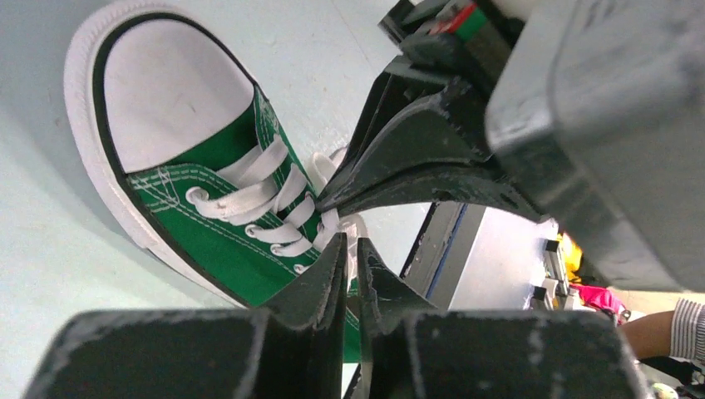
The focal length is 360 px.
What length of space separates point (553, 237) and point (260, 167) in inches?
34.95

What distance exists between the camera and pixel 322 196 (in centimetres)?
18.8

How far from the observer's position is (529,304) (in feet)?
2.537

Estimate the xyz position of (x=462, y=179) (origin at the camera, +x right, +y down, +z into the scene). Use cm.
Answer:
(3.6, -0.7, 12.1)

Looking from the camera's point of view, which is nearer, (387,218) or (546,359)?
(546,359)

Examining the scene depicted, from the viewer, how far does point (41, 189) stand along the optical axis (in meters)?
0.149

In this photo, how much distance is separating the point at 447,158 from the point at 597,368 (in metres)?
0.091

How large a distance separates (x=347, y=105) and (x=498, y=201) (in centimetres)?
19.0

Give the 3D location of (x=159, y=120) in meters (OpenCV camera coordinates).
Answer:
(-0.080, -0.033, 0.145)

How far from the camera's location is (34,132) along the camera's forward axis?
14.6 cm

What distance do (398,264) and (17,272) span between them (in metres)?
0.289

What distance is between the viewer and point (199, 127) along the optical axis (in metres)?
0.154

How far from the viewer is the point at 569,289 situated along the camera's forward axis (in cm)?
99.4

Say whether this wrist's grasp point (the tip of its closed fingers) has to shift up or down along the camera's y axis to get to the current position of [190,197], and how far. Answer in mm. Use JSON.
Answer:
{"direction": "up", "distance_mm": 19}

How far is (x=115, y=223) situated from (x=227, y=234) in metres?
0.053

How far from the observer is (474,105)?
0.092 m

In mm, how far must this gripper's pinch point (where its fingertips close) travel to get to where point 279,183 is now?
52

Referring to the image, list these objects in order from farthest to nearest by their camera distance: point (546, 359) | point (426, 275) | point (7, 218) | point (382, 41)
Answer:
point (426, 275), point (382, 41), point (7, 218), point (546, 359)

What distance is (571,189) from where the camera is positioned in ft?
0.170

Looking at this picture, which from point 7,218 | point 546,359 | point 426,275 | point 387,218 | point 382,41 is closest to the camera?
point 546,359

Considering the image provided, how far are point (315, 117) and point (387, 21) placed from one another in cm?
11.4

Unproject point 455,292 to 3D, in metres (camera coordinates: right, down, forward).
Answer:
(0.131, 0.120, 0.467)

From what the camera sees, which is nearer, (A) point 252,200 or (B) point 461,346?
(B) point 461,346

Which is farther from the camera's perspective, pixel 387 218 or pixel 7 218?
pixel 387 218

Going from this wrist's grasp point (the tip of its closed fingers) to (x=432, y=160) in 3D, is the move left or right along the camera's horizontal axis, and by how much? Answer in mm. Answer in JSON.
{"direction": "right", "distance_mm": 29}

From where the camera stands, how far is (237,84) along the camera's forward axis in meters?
0.166

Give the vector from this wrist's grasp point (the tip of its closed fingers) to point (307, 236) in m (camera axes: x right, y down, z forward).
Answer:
(-0.023, 0.002, 0.043)
